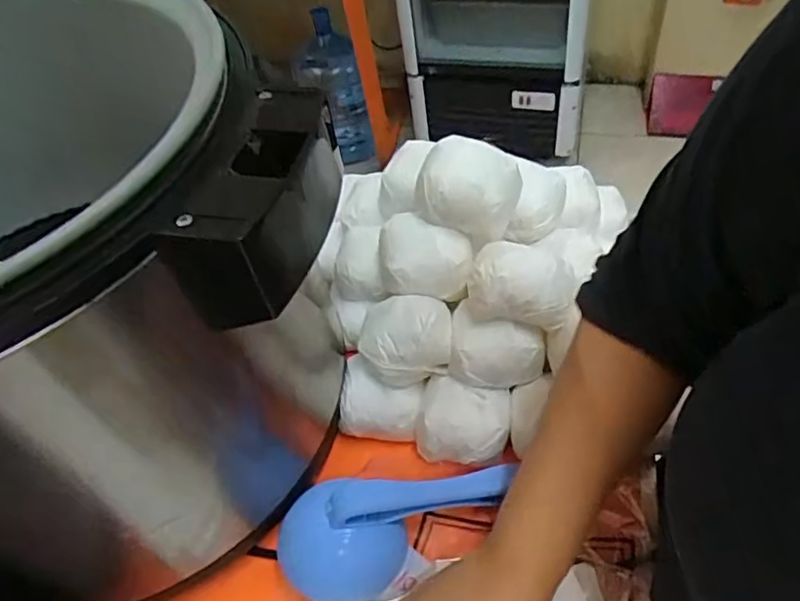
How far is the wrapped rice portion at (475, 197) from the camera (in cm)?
50.7
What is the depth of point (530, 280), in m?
0.464
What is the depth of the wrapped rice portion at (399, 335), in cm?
50.5
